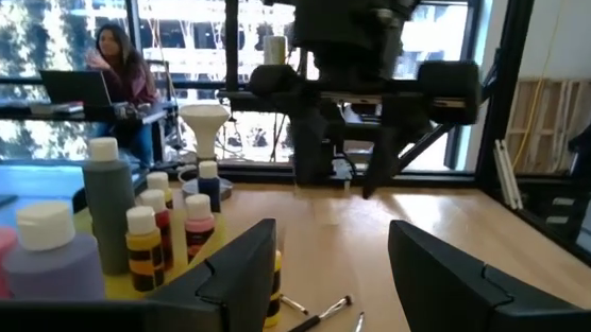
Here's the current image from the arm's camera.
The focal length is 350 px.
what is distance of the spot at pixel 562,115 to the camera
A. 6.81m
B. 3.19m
B
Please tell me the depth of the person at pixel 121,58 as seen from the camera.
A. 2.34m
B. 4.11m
A
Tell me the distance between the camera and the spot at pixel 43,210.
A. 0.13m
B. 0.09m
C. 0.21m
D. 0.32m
C
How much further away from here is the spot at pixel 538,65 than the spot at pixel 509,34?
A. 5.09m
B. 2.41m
B
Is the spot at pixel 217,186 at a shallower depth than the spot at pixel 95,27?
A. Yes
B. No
A
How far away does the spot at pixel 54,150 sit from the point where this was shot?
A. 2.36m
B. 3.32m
B
